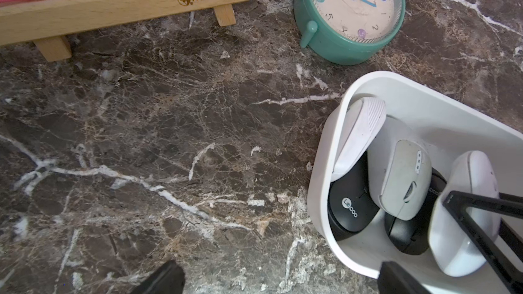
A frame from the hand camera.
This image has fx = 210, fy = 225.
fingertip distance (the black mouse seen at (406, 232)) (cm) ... 18.5
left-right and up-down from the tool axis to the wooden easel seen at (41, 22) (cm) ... left: 16.5, up: 9.9
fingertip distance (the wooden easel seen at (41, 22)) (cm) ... 22.0
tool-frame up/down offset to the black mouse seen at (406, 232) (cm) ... down: 8.1
